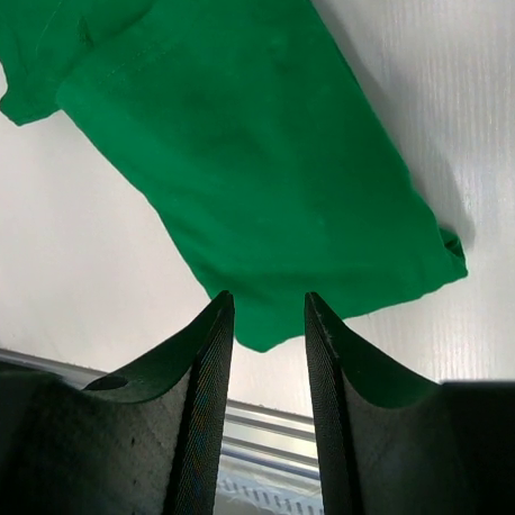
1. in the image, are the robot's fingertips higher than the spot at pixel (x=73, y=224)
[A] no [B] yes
[A] no
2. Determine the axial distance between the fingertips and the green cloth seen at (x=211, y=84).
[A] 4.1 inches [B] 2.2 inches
[A] 4.1 inches
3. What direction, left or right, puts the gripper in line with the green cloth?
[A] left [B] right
[A] left
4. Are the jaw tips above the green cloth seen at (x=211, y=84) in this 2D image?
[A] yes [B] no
[B] no
